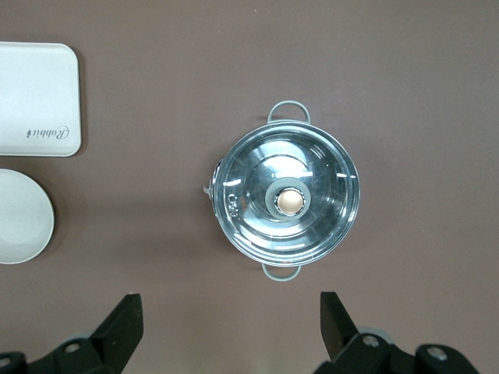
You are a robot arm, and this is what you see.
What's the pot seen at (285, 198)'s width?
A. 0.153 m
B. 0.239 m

B

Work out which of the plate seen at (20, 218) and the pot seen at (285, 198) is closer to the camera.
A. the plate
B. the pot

B

